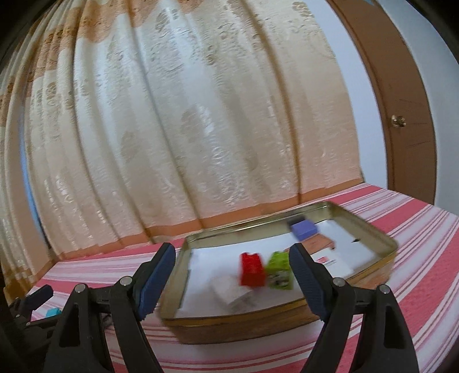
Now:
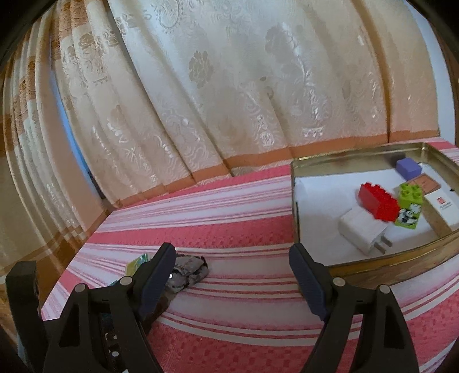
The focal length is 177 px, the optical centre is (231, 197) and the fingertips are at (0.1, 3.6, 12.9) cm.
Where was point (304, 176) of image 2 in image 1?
[200, 247]
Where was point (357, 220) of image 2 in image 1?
[222, 286]
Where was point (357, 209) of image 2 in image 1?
[228, 277]
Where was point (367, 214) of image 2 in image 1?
[235, 280]
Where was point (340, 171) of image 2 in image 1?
[236, 241]
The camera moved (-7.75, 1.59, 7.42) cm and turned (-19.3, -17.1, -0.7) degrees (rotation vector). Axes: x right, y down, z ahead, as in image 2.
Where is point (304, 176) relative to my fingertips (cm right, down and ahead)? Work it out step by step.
In image 1: (200, 247)
Lens distortion: too large to triangulate
Estimated depth ≈ 27.3 cm
Right of the camera ≈ 12.1 cm
Down from the camera ≈ -3.5 cm
From the fingertips = (right, down, depth) − fingertips = (12.1, -3.5, 27.3) − (0.1, 3.6, 12.9) = (12.0, -7.1, 14.4) cm
Would closing now pinch that exact spot? no
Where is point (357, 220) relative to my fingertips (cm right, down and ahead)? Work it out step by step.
In image 1: (222, 286)
Lens distortion: too large to triangulate
Estimated depth ≈ 14.8 cm
Right of the camera ≈ 13.2 cm
Down from the camera ≈ 2.4 cm
From the fingertips = (right, down, depth) − fingertips = (13.2, 2.4, 14.8) − (0.1, 3.6, 12.9) = (13.1, -1.2, 1.9) cm
Would closing now pinch that exact spot? no
